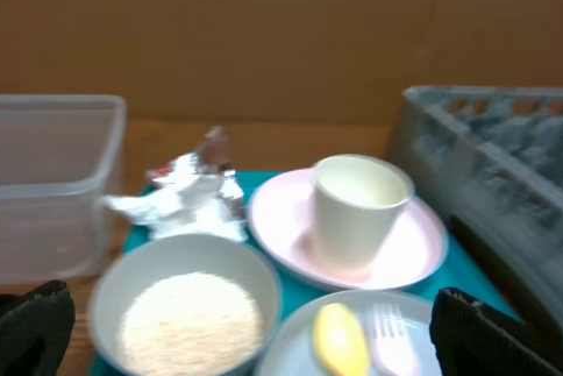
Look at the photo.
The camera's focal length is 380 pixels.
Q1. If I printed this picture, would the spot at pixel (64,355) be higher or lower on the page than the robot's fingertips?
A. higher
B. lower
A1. B.

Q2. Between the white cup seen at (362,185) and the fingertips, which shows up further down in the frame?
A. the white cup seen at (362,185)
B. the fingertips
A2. B.

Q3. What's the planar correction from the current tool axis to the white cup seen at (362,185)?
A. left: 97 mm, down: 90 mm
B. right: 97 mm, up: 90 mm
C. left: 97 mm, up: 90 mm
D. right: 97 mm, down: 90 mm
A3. D.

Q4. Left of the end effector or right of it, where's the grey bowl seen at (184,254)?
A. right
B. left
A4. B.

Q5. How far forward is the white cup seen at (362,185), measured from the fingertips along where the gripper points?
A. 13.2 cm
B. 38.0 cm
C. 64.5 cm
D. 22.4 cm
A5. D.

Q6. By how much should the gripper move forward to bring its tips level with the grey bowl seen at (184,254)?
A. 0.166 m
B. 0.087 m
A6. A.

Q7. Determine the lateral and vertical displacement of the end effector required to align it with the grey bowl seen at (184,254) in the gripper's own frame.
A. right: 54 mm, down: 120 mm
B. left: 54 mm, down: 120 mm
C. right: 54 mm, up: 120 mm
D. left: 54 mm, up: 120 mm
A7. B.

